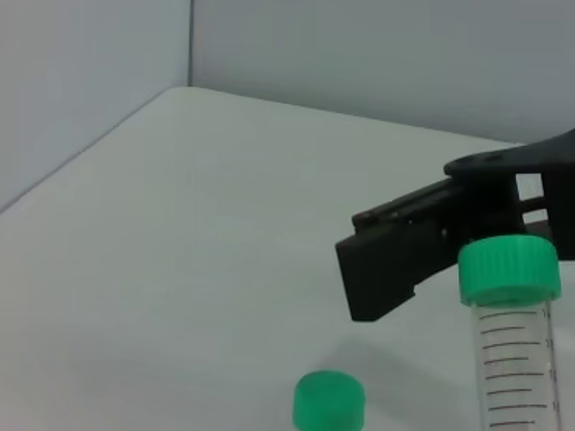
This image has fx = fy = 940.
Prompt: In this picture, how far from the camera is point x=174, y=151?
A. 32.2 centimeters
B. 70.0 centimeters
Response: B. 70.0 centimeters

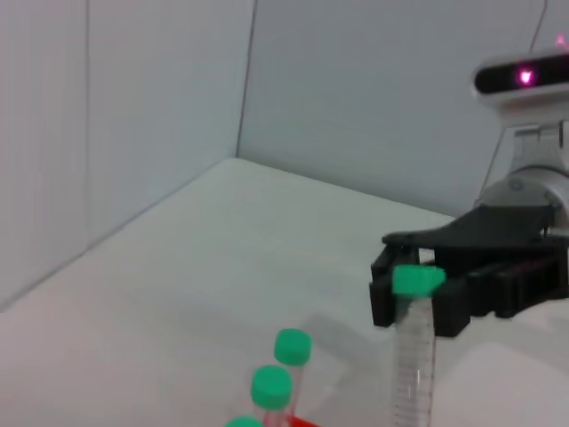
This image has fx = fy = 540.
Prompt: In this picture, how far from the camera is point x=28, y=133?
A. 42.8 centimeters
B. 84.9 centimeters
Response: A. 42.8 centimeters

